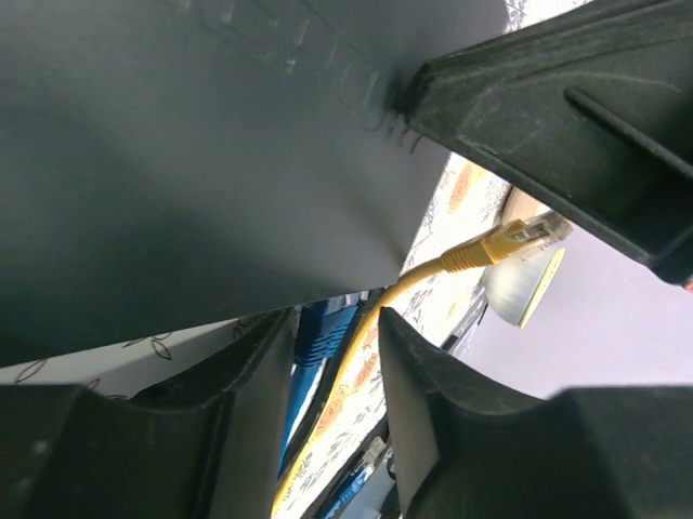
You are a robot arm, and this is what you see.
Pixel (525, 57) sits 9.0 cm from the camera.
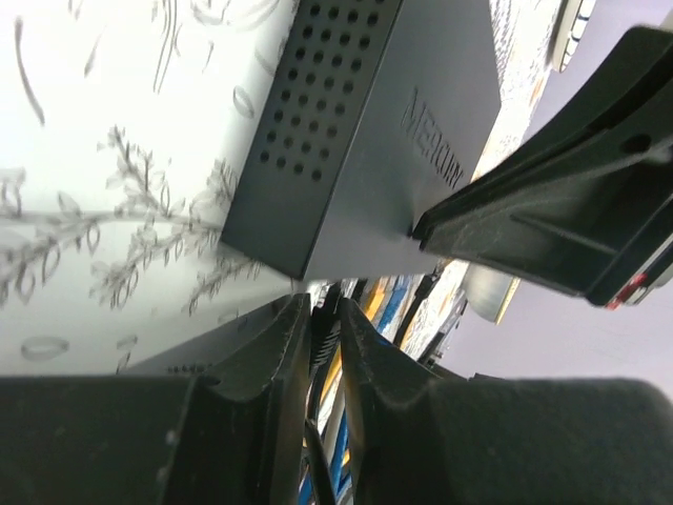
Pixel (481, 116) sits 18.1 cm from the camera.
